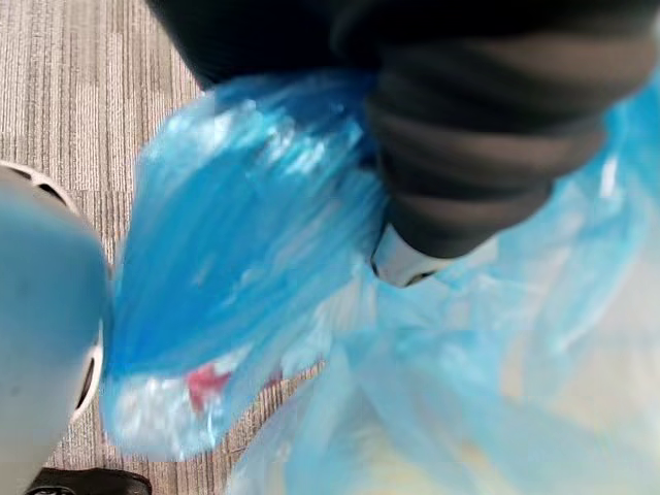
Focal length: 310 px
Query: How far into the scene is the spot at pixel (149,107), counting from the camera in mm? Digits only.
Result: 550
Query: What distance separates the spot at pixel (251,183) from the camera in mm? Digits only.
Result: 68
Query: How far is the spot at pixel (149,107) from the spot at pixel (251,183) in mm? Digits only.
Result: 627
